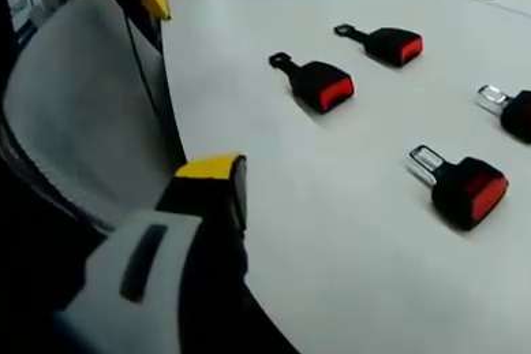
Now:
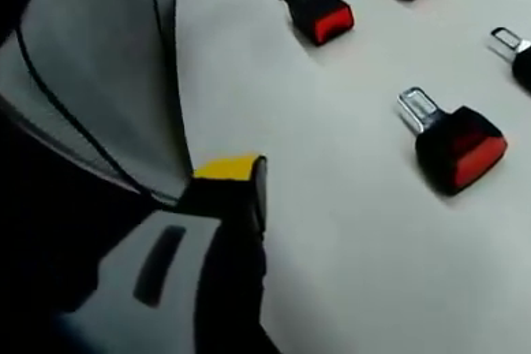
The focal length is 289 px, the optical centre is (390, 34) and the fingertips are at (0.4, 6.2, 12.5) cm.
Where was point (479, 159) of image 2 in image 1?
[488, 197]
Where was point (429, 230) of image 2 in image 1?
[452, 261]
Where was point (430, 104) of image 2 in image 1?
[437, 158]
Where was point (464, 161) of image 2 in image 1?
[477, 200]
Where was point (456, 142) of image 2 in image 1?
[468, 184]
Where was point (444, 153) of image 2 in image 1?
[459, 196]
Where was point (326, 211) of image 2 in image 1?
[358, 258]
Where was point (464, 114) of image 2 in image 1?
[469, 162]
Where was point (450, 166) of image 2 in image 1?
[467, 204]
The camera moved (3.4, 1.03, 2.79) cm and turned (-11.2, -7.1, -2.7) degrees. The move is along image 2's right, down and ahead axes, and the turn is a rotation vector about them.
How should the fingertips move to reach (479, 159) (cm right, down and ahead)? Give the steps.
Match in image 1: (488, 197)
Lens distortion: too large to triangulate
Depth ≈ 15.8 cm
Right of the camera ≈ 5.4 cm
Down from the camera ≈ 7.6 cm
From the fingertips = (right, down, depth) - fingertips = (5.4, 7.6, 15.8) - (0.4, 6.2, 12.5) = (5.0, 1.4, 3.3) cm
Would closing now pinch that exact spot? no
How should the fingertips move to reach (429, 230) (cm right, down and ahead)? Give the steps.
Match in image 1: (452, 261)
Lens distortion: too large to triangulate
Depth ≈ 14.6 cm
Right of the camera ≈ 2.4 cm
Down from the camera ≈ 12.0 cm
From the fingertips = (right, down, depth) - fingertips = (2.4, 12.0, 14.6) - (0.4, 6.2, 12.5) = (2.0, 5.8, 2.1) cm
Would closing now pinch that exact spot? no
